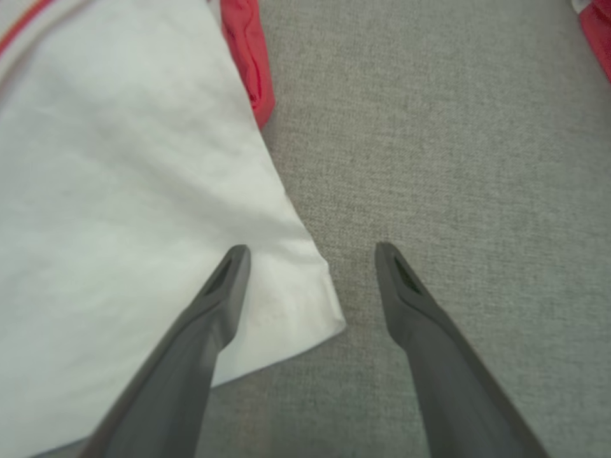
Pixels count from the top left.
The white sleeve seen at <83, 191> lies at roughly 8.6 cm from the camera.
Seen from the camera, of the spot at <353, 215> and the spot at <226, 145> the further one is the spot at <353, 215>.
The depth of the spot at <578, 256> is 11.9 cm.
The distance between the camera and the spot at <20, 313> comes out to 8.8 cm.
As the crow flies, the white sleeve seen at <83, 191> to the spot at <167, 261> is 3.1 cm.
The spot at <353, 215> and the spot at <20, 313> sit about 10.9 cm from each other.
